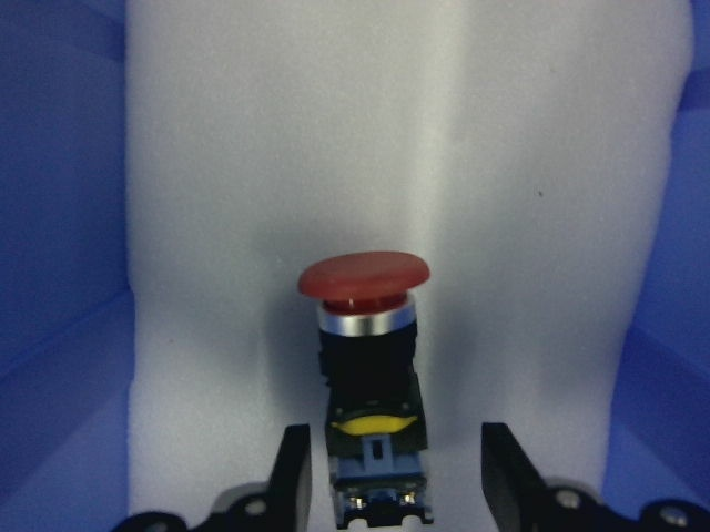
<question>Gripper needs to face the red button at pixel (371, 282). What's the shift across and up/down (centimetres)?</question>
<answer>left by 0.8 cm and up by 5.4 cm</answer>
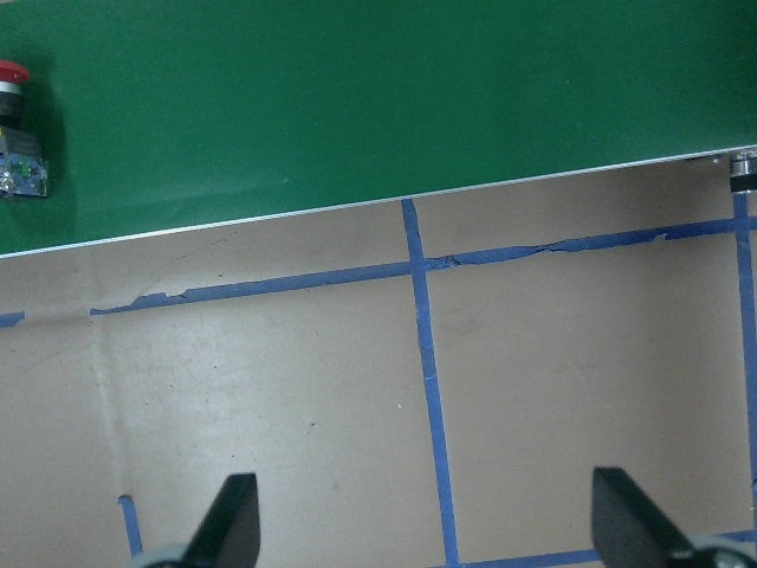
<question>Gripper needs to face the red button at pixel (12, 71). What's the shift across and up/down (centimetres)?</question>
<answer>left by 23.2 cm and up by 16.5 cm</answer>
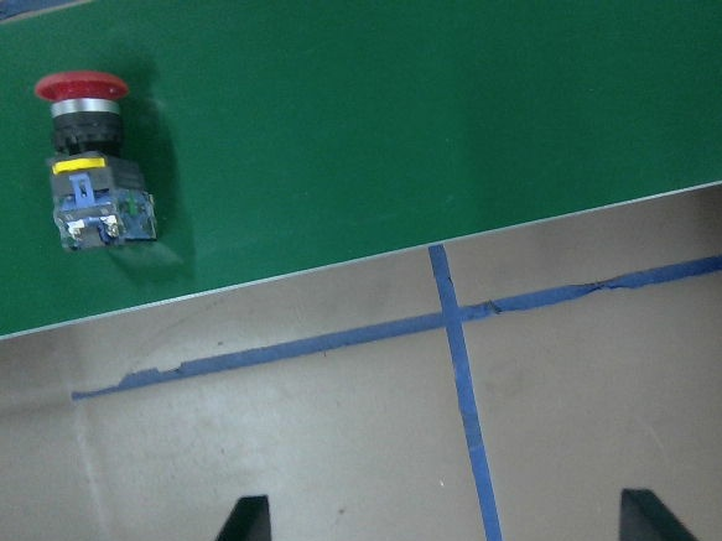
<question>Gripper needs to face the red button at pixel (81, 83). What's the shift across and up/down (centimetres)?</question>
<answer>left by 15.9 cm and up by 14.4 cm</answer>
